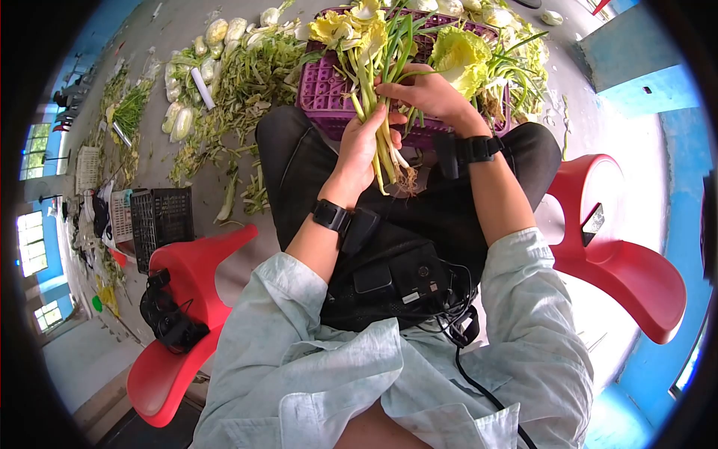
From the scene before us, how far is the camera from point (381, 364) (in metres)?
0.20

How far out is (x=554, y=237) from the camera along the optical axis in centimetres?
92.1

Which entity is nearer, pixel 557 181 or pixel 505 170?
pixel 505 170

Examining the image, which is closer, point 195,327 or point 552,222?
point 195,327

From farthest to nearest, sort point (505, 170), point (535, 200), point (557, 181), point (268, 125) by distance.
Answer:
point (557, 181) > point (268, 125) > point (535, 200) > point (505, 170)

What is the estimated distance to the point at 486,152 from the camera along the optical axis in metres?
0.27

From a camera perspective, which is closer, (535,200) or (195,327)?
(535,200)

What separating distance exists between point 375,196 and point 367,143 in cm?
10.8

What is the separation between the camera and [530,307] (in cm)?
21.4

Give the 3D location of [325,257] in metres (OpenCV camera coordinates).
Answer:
(-0.064, 0.044, 0.342)

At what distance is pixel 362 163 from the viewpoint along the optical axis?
31.9cm

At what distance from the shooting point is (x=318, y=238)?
0.33 m

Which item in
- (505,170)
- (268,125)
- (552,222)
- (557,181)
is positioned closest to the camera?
(505,170)

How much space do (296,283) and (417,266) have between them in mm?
179

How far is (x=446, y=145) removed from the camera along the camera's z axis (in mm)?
302

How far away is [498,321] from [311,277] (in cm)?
27.7

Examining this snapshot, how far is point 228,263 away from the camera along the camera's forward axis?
35.24 inches

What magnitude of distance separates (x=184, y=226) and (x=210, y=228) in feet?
0.52

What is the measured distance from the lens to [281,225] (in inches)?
16.12

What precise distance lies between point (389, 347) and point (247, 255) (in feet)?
3.09

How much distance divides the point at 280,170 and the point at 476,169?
33.9 cm

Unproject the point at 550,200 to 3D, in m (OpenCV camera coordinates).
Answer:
(0.893, -0.139, 0.864)

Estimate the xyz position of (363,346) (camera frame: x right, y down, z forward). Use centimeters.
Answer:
(-0.5, 11.6, 20.7)
